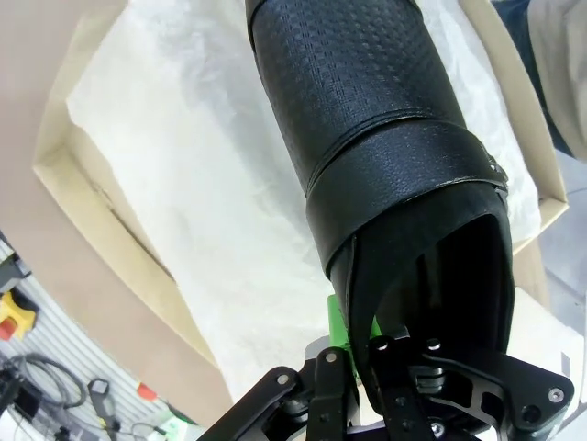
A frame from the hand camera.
The surface at (433, 259) vs the shoe at pixel (367, 118): is the first one nearer the camera? Reply YES or NO.
NO
The surface at (139, 361) vs the surface at (307, 376): is the first one nearer the camera? Reply YES or NO.
NO
What distance separates the surface at (398, 136) from the camera?
9.3 cm
Does the surface at (362, 162) fall at a range of less than 4.5 cm from the camera? Reply YES or NO.
NO
How much distance separates the camera from the surface at (375, 110)?
9.6 cm
What is the depth value of the surface at (349, 187)?
9.7 cm
Distance of the surface at (433, 259) relative to the shoe at pixel (367, 118)?
6.3 cm
